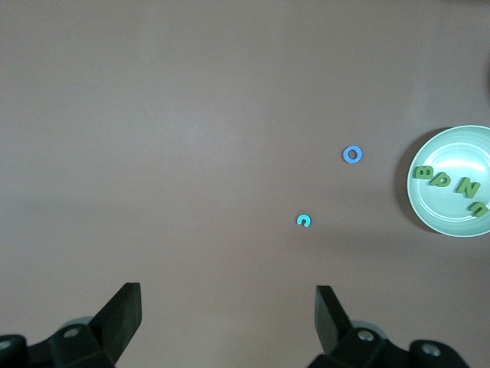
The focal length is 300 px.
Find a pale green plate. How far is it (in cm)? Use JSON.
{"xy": [458, 152], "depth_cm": 53.7}
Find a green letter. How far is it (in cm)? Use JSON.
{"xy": [470, 188], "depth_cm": 53.7}
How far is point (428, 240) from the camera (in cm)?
56.2
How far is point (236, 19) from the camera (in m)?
0.556
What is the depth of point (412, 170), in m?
0.541
